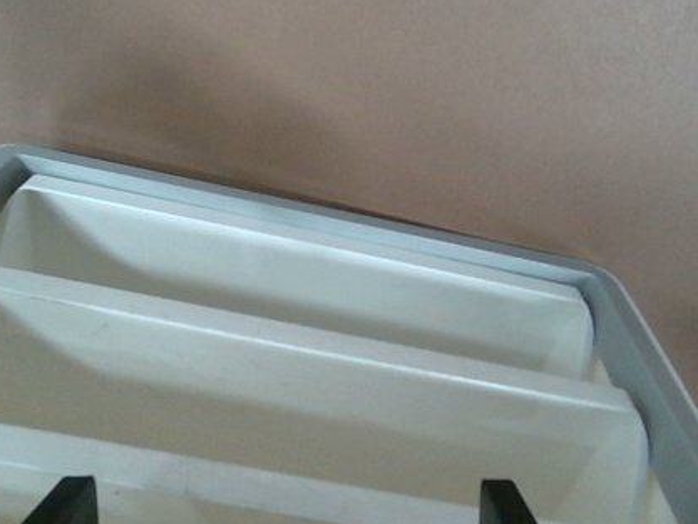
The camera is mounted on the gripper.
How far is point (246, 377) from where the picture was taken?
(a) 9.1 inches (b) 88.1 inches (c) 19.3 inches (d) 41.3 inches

a

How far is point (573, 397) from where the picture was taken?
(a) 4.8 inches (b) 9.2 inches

b

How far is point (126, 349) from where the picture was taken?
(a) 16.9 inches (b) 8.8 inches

b

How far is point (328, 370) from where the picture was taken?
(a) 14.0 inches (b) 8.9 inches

b

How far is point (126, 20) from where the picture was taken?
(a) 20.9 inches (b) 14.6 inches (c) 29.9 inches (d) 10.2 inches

d

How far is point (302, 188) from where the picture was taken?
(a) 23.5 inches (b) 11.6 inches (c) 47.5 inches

b

